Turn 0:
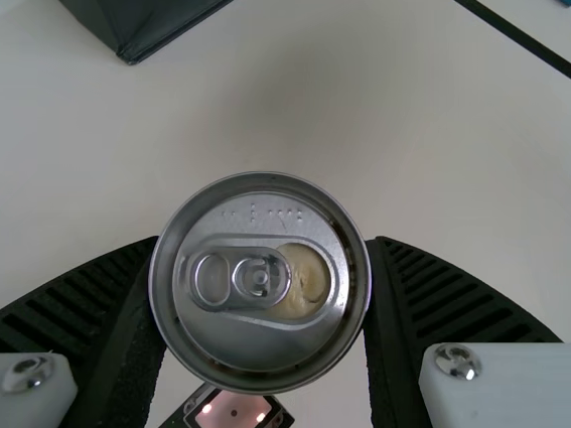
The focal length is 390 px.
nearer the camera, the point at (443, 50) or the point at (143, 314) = the point at (143, 314)
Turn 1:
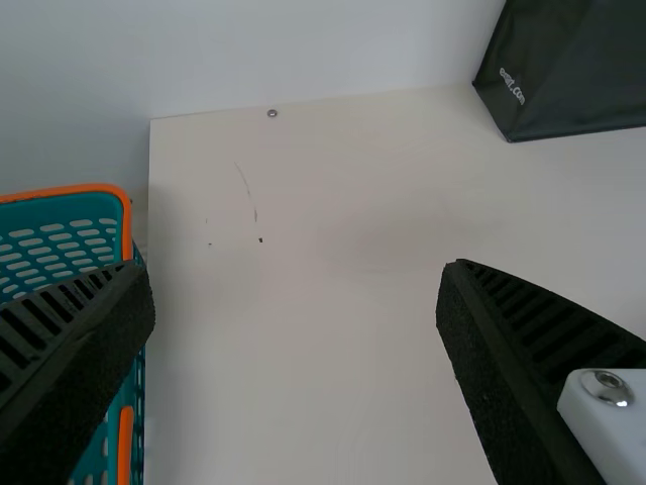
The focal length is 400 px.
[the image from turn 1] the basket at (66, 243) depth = 0.48 m
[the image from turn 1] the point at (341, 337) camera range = 0.40 m
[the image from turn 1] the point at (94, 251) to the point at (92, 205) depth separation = 0.07 m
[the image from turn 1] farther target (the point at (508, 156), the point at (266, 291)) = the point at (508, 156)
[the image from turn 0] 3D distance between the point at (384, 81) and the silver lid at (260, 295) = 0.30 m
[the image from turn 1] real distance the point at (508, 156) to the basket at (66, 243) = 0.58 m
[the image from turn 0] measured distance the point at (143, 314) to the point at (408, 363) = 0.06 m
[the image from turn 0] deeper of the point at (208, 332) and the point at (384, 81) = the point at (384, 81)
